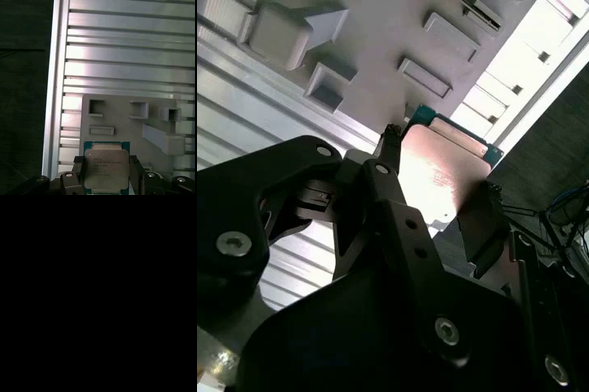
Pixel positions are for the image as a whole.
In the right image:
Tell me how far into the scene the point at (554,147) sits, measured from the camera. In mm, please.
~1244 mm
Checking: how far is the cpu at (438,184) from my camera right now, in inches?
~5.9 in
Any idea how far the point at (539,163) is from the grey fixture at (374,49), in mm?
~1142 mm
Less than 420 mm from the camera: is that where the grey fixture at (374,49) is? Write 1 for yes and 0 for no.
1
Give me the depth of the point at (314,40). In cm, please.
~25.3 cm
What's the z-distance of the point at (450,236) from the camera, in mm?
~1527 mm
